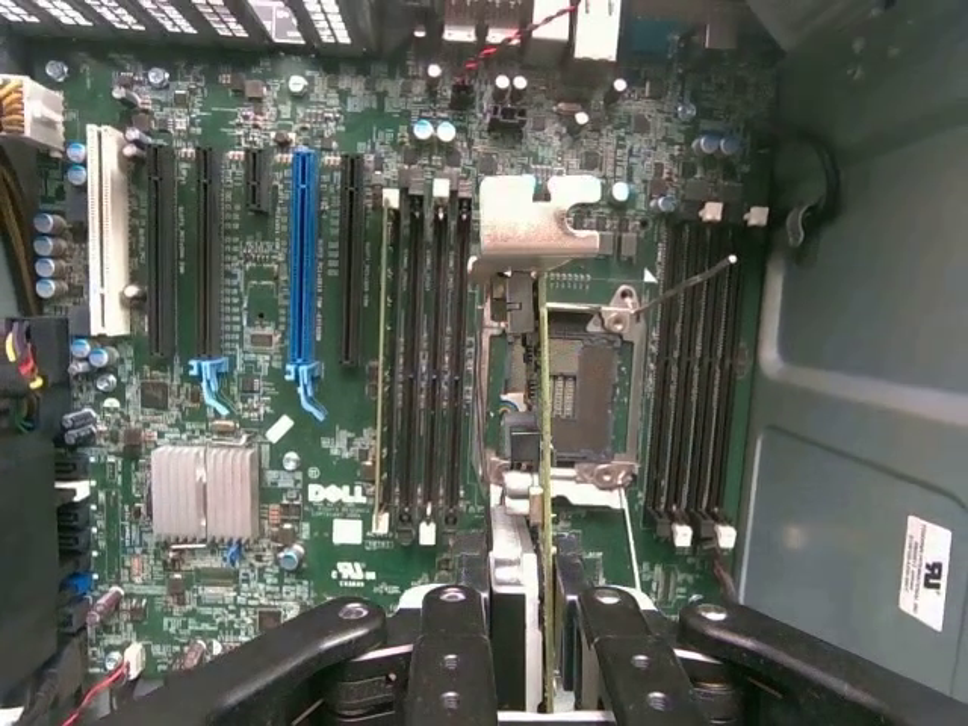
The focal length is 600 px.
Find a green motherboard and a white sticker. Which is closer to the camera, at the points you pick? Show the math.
Green motherboard: pixel (227, 394), depth ≈ 26.7 cm
White sticker: pixel (924, 572), depth ≈ 17.7 cm
Comparison: 17.7 < 26.7
Answer: white sticker
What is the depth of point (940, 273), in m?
0.181
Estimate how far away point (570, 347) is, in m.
0.270
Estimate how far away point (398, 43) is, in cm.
25.3
